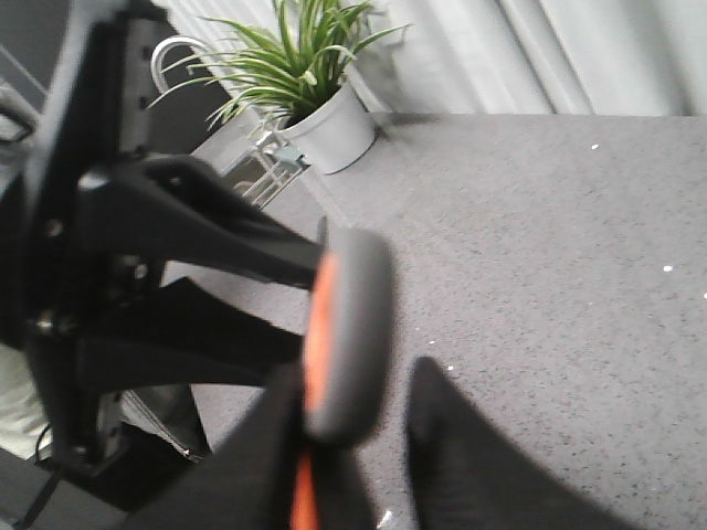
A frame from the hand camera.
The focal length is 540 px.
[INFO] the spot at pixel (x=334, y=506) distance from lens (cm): 8.3
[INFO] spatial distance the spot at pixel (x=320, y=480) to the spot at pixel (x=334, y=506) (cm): 0.5
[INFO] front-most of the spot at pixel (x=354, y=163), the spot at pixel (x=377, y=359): spot at pixel (x=377, y=359)
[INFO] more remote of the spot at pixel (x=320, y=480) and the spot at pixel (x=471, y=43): spot at pixel (x=471, y=43)
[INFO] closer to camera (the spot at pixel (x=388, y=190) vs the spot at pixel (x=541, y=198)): spot at pixel (x=541, y=198)
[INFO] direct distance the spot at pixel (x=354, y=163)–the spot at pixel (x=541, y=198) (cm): 51.7
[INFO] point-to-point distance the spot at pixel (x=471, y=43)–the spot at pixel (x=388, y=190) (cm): 25.4
